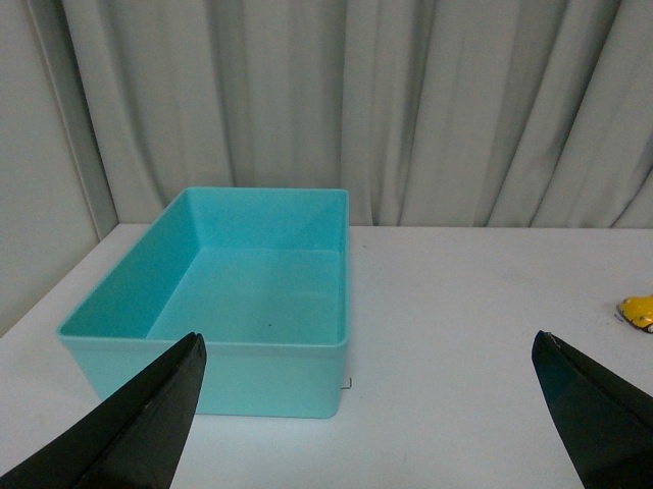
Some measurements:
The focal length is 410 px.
Give me the depth of the point at (454, 462).
1. 78.7 cm 2. 51.9 cm 3. 34.2 cm
Answer: 3. 34.2 cm
How much distance lies between the point at (111, 442) and the point at (101, 152), point to point?
1. 91.3 cm 2. 63.8 cm 3. 187.0 cm 4. 130.6 cm
Answer: 2. 63.8 cm
Please tell me the depth of the point at (111, 442) as seen from the camera.
1. 6.5 cm 2. 4.1 cm
Answer: 1. 6.5 cm
